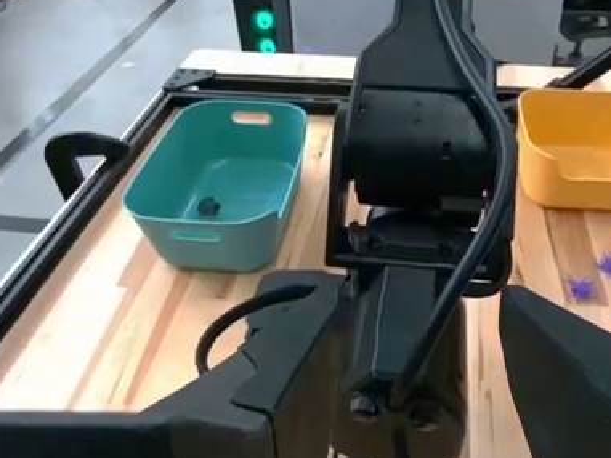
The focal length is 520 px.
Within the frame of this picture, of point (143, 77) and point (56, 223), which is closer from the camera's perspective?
point (56, 223)

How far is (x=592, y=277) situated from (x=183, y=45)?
119.42 inches

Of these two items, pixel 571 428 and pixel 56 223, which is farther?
pixel 56 223

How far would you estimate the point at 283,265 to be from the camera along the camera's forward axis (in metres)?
0.537

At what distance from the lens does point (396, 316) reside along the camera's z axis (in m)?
0.206

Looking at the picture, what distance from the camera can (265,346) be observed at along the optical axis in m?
0.077

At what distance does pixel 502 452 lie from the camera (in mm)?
373

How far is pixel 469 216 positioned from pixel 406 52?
3.24 inches

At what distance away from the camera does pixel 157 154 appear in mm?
569

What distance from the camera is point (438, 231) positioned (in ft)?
0.754

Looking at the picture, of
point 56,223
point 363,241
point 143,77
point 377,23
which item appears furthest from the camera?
point 143,77

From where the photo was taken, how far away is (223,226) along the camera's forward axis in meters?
0.469

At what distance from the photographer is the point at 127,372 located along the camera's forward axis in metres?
0.466

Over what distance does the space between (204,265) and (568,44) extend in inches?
76.65

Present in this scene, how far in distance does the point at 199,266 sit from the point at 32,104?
2593mm

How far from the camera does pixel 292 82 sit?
787 millimetres

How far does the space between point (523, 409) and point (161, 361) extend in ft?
1.391

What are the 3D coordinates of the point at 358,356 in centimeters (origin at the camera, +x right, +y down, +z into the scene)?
(2.1, 4.9, 20.0)

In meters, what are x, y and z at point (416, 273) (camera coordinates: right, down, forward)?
(0.048, 0.019, 0.222)

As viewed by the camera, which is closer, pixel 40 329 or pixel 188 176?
pixel 40 329

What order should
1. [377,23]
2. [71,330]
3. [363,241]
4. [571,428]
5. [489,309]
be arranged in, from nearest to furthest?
[571,428]
[363,241]
[489,309]
[71,330]
[377,23]

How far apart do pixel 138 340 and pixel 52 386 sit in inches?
2.89

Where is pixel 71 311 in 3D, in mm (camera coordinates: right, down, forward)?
(-216, 77, 523)
